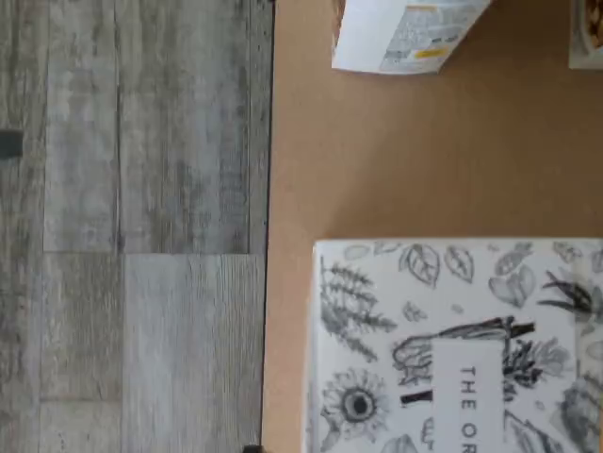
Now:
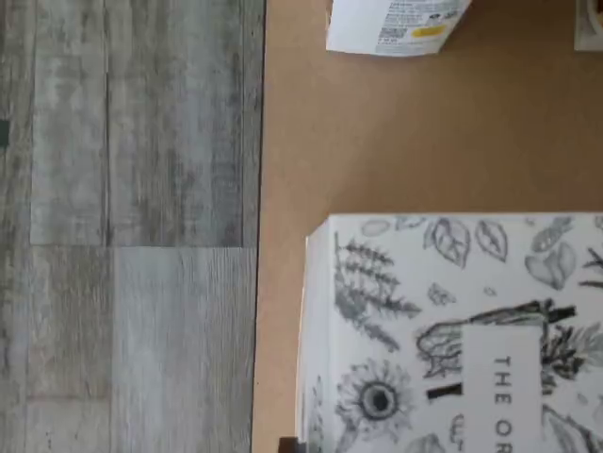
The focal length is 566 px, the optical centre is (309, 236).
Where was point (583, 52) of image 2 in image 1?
[577, 70]
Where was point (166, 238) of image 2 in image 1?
[175, 245]
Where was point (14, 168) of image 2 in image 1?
[28, 178]
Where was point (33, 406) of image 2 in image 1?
[46, 408]
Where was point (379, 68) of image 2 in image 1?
[382, 85]
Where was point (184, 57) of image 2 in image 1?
[192, 70]
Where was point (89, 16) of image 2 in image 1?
[101, 31]
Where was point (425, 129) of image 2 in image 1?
[426, 144]
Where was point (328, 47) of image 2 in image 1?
[333, 66]
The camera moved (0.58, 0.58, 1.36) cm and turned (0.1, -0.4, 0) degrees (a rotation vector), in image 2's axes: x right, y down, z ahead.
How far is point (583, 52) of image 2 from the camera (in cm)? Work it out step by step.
Match in image 1: (577, 70)
Lens distortion: small
With the camera's turn undone = (577, 70) rotated by (-0.1, 0.4, 0) degrees = (582, 71)
Disparity in y = 71 - 52 = 19 px
Pixels from centre = 71 - 236 = -165 px
Depth = (focal length * move down - pixels from centre * move ahead) / disparity = (566 * 0.58 - (-165) * 1.36) / 19 = (328.28 - (-224.4)) / 19 = 552.68 / 19 = 29.1 cm
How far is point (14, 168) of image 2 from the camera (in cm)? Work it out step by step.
Match in image 1: (28, 178)
Lens distortion: small
With the camera's turn undone = (28, 178) rotated by (-0.1, 0.4, 0) degrees = (33, 179)
Disparity in x = 33 - 14 = 19 px
Pixels from centre = 33 - 309 = -276 px
Depth = (focal length * move right - pixels from centre * move ahead) / disparity = (566 * 0.58 - (-276) * 1.36) / 19 = (328.28 - (-375.36)) / 19 = 703.64 / 19 = 37.0 cm
